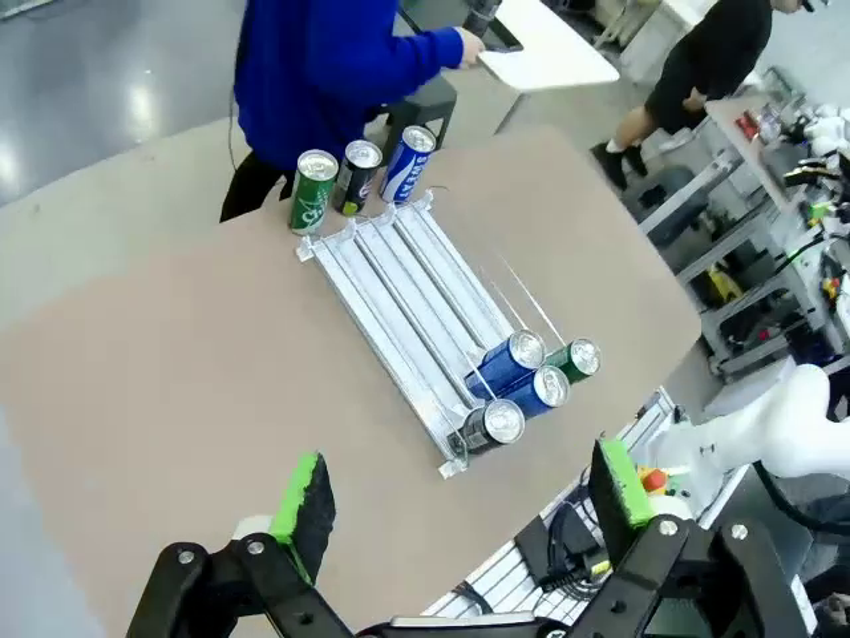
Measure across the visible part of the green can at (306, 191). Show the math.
Actual size ≈ 4.8 cm
Edge pixels: (293, 189), (329, 195)
Size in pixels = √((329 − 293)² + (195 − 189)²) = 36 px
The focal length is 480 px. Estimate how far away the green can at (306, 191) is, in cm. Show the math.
Distance = focal length × actual size / size in pixels = 480 × 4.8 / 36 = 64.0 cm
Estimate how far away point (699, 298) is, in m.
2.270
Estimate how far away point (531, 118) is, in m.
2.603
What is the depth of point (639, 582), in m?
0.076
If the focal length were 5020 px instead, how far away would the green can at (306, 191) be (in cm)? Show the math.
Distance = focal length × actual size / size in pixels = 5020 × 4.8 / 36 = 669.3 cm
